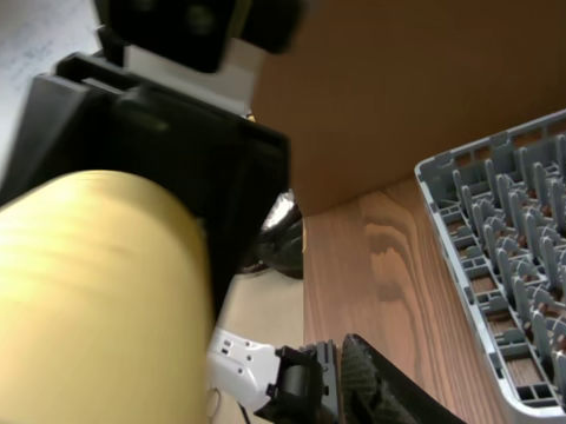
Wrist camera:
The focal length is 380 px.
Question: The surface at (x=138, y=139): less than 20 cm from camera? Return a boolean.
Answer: True

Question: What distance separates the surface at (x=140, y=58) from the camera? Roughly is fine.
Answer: 14 cm.

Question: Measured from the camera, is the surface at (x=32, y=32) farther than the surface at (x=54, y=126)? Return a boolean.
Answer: True

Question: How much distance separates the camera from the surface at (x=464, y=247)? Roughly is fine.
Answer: 68 cm.

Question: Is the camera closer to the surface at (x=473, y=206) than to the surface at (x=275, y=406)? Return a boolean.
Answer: False

